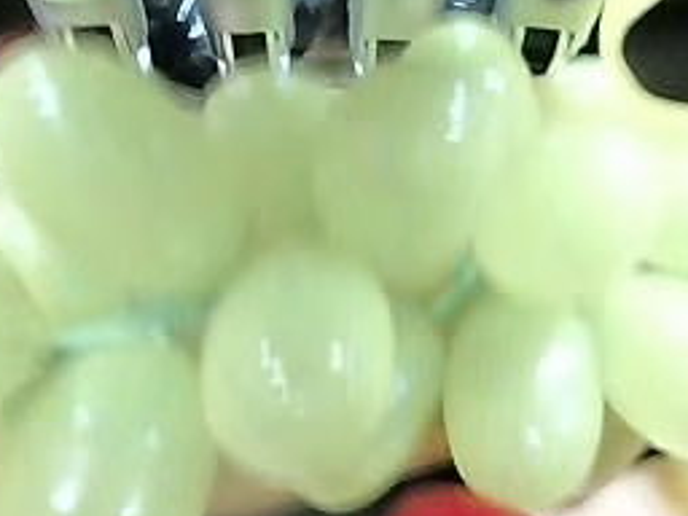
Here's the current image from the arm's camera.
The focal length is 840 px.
[request] Can you measure pixel 667,81 to pixel 170,479, in mm? Roughly is fine.
[reply] 73
[request] closer one? pixel 17,73 / pixel 667,81
[reply] pixel 667,81
[request] Pixel 108,87 is how far from the camera, in mm? Roughly is fine.
[reply] 112
[request] Please determine how far apart pixel 181,184 and pixel 409,116 are. Report lengths in mm. Roughly is fine.
[reply] 31
[request] i need the depth for pixel 170,479
Report lengths in mm. Roughly is fine.
[reply] 104
[request] How far is pixel 409,116 from where the picture was taken, in mm? Roughly is fine.
[reply] 116
[request] Q: distance between pixel 17,73 and pixel 127,76, in mm? Roughly is fine.
[reply] 13
